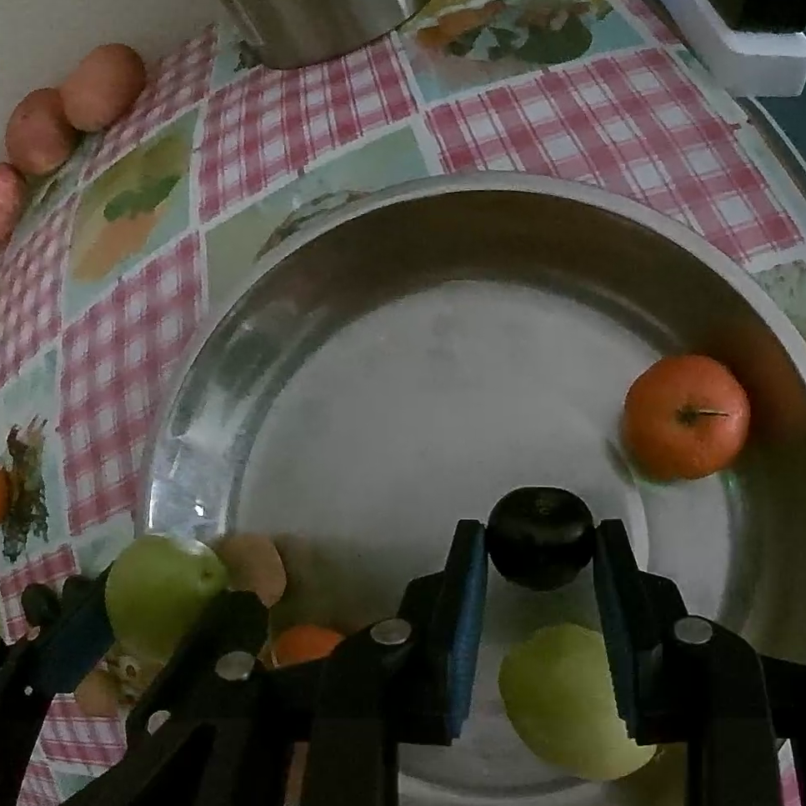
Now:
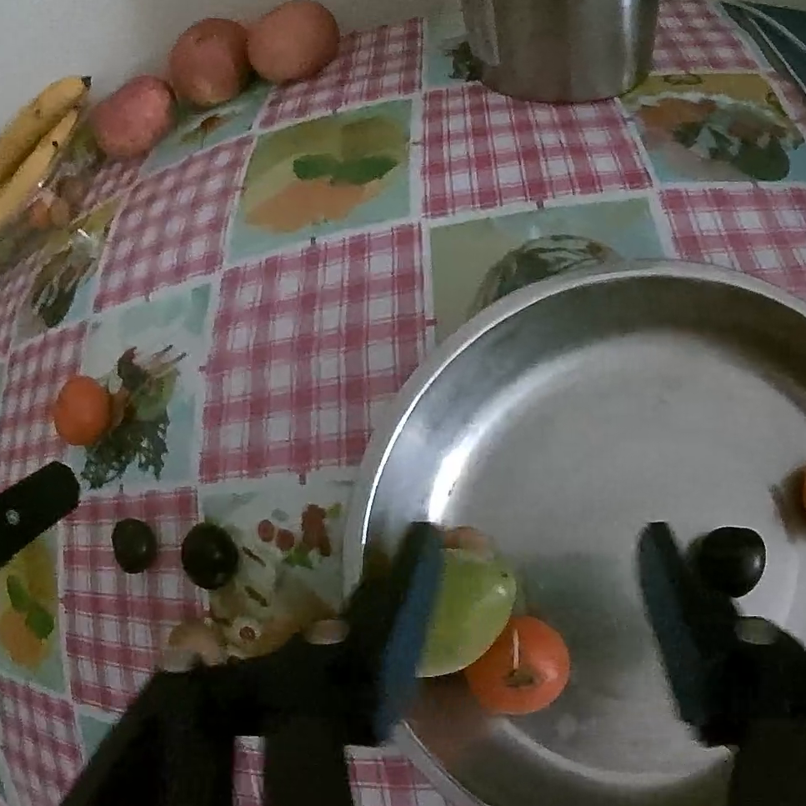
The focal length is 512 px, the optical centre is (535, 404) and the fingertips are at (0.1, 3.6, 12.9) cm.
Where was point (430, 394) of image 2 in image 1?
[182, 404]
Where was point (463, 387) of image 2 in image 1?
[214, 391]
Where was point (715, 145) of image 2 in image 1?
[496, 43]
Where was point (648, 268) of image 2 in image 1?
[386, 199]
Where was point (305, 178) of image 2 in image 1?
[112, 220]
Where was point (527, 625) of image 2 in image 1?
[301, 644]
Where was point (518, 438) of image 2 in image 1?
[286, 432]
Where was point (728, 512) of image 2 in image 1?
[539, 471]
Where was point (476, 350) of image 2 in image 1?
[213, 349]
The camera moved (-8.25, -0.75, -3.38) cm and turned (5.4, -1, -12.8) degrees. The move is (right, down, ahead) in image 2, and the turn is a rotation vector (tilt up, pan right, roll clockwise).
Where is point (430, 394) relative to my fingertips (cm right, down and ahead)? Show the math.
In image 1: (182, 404)
Lens distortion: too large to triangulate
Estimated depth ≈ 18.5 cm
Right of the camera = (x - centre x) × depth / focal length = (430 - 535) × 18.5 / 512 = -3.8 cm
Down from the camera = (y - centre y) × depth / focal length = (394 - 404) × 18.5 / 512 = -0.4 cm
Offset = (right, down, depth) - fingertips = (-3.8, -0.4, 18.5) - (0.1, 3.6, 12.9) = (-3.9, -4.0, 5.6) cm
Is that point where the fingertips would close? no
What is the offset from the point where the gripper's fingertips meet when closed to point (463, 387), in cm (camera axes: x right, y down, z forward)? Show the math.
In image 1: (214, 391)
Lens distortion: too large to triangulate
Estimated depth ≈ 19.5 cm
Right of the camera = (x - centre x) × depth / focal length = (463 - 535) × 19.5 / 512 = -2.7 cm
Down from the camera = (y - centre y) × depth / focal length = (387 - 404) × 19.5 / 512 = -0.6 cm
Offset = (right, down, depth) - fingertips = (-2.7, -0.6, 19.5) - (0.1, 3.6, 12.9) = (-2.8, -4.2, 6.6) cm
Is that point where the fingertips would close? no
